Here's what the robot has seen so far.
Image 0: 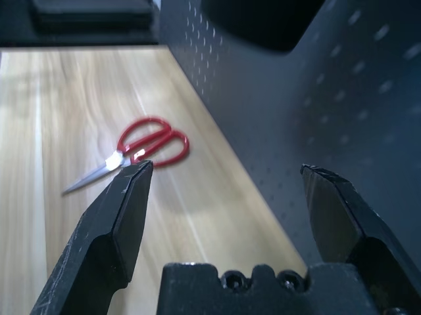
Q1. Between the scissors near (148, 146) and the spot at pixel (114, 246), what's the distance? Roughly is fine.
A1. Around 27 centimeters

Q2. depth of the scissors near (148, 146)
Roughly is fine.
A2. Around 35 centimeters

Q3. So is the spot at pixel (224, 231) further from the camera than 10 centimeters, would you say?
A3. Yes

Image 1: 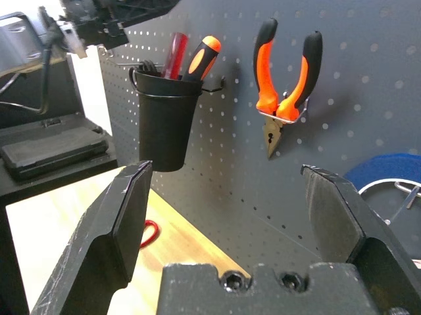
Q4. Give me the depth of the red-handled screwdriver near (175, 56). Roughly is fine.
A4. Around 31 centimeters

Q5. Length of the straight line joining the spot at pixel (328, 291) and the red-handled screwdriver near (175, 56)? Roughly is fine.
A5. Around 30 centimeters

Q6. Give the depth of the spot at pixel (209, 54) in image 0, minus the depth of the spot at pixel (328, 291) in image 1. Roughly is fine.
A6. 32 centimeters

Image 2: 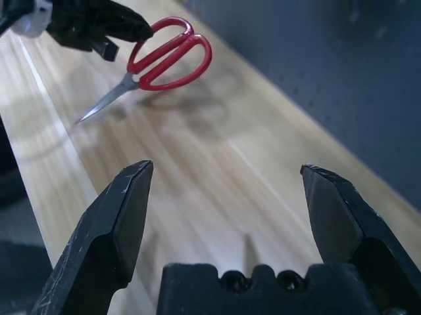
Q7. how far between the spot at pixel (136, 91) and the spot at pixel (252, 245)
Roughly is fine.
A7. Around 22 centimeters

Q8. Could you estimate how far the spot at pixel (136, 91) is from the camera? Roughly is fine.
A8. Around 32 centimeters

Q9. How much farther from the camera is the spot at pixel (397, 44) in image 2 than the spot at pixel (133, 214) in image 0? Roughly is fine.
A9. 9 centimeters

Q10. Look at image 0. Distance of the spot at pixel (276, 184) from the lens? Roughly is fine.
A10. Around 29 centimeters

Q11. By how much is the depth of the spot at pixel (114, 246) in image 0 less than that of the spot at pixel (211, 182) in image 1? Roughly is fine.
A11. 36 centimeters

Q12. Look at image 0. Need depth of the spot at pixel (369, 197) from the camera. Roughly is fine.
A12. Around 20 centimeters

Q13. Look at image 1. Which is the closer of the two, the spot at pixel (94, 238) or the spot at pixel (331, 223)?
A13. The spot at pixel (94, 238)

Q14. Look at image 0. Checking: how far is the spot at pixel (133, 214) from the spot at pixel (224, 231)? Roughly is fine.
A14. Around 20 centimeters

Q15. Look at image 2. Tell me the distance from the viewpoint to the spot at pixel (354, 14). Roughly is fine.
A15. Around 21 centimeters

